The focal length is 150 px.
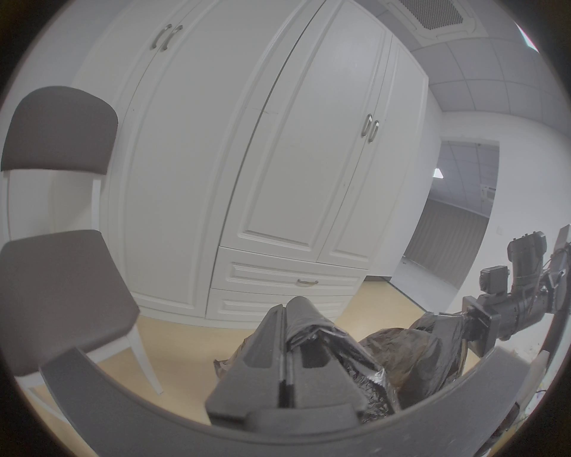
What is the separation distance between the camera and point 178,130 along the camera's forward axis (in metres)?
0.327

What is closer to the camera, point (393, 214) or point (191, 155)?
point (191, 155)

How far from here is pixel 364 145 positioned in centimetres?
52.5

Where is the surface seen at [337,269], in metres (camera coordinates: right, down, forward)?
(0.259, 0.191, 0.711)

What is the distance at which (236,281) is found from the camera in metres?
0.555

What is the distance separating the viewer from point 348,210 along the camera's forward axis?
24.05 inches

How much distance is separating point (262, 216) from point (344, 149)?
387 mm

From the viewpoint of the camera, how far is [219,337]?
0.580 m

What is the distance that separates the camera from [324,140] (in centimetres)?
47.2

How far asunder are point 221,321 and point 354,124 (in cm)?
99.0

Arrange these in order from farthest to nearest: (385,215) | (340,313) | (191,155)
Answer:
(340,313) → (385,215) → (191,155)

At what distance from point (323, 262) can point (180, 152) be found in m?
0.665

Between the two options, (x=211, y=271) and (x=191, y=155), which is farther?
(x=211, y=271)

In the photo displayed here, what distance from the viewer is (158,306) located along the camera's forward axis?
0.481m

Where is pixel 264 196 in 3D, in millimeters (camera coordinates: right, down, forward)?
(-63, -105, 479)

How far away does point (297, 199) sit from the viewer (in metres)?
0.519

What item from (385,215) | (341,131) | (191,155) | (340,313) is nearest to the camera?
(191,155)

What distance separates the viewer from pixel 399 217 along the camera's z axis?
1.648m

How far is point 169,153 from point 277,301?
69.2cm

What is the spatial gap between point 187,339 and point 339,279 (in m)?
0.764

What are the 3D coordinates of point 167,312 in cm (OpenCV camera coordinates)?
(-49.5, 35.1, 50.8)

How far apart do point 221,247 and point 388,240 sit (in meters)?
1.952

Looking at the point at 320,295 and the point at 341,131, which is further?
the point at 320,295
